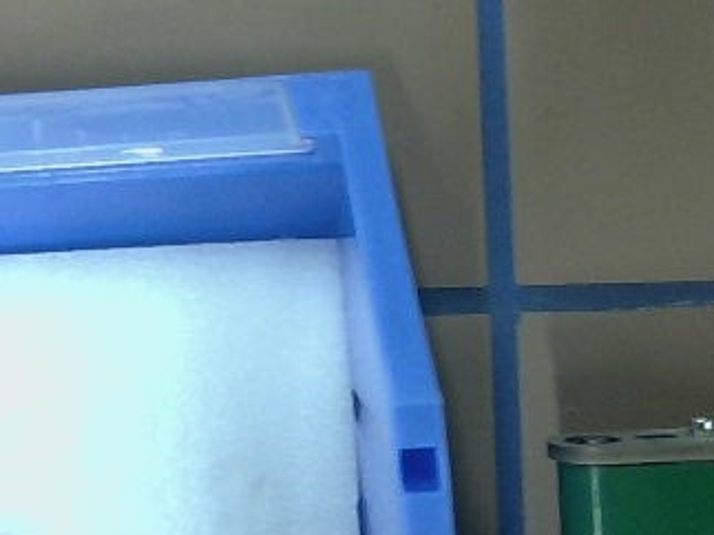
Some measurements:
**Question:** Of the two, the surface at column 584, row 487 and the surface at column 5, row 38, which is closest to the camera?
**Answer:** the surface at column 584, row 487

**Question:** How distant is the surface at column 449, row 275 from the surface at column 122, row 149?
**Answer:** approximately 0.13 m

**Question:** Work out which of the surface at column 122, row 149 and the surface at column 690, row 12 is closer to the camera.
**Answer:** the surface at column 122, row 149

